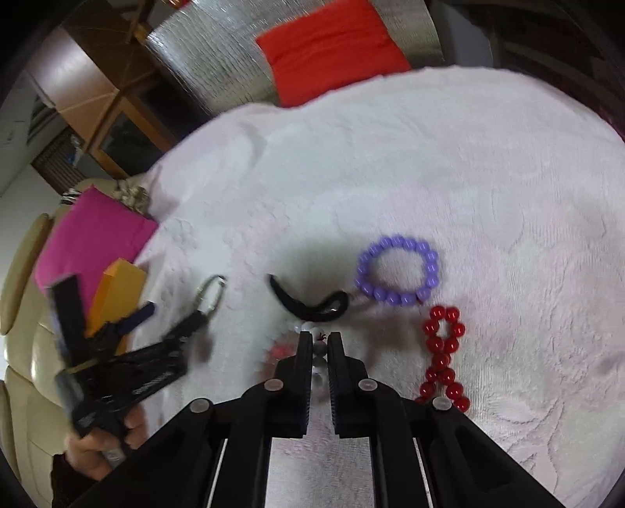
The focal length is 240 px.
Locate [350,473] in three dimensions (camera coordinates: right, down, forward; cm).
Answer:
(2.0, 11.5, 10.3)

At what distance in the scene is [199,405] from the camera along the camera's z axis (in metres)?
0.064

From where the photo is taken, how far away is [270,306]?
7.51 inches

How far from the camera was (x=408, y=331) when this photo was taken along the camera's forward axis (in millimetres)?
132

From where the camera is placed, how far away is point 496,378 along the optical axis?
0.095m

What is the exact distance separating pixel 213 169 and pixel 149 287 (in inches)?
11.66

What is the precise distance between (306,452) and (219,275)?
0.197 m

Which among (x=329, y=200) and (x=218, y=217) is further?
(x=218, y=217)

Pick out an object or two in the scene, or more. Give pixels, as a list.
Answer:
- black hair tie (316, 316)

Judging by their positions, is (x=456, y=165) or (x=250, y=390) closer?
(x=250, y=390)

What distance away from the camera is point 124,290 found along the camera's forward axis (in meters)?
0.312

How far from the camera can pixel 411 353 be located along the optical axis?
12.5 centimetres

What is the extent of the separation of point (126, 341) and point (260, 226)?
31.1cm

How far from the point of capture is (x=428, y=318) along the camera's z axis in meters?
0.130

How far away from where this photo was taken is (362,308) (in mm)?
153

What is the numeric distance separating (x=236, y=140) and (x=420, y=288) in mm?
477

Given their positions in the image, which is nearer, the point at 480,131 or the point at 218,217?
the point at 480,131

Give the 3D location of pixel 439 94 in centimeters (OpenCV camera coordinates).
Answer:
(18.6, -27.2, 24.9)
